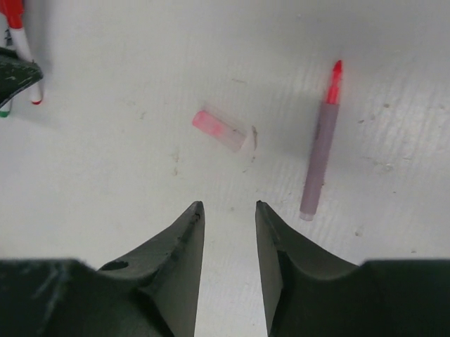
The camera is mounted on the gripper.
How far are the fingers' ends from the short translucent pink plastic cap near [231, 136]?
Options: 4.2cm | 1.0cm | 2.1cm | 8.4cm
8.4cm
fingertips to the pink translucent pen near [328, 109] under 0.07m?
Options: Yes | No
No
